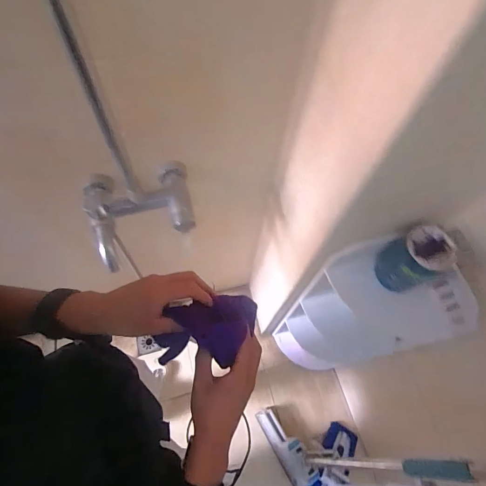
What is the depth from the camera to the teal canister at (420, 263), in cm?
63.1
